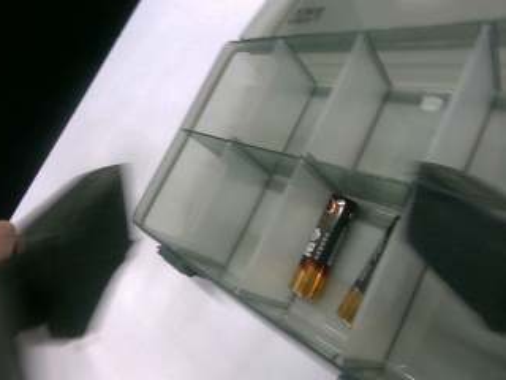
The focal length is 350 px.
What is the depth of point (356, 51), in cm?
15.2
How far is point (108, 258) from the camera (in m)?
0.084
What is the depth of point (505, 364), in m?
0.114
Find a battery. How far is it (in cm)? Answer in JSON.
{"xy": [307, 282], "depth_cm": 14.9}
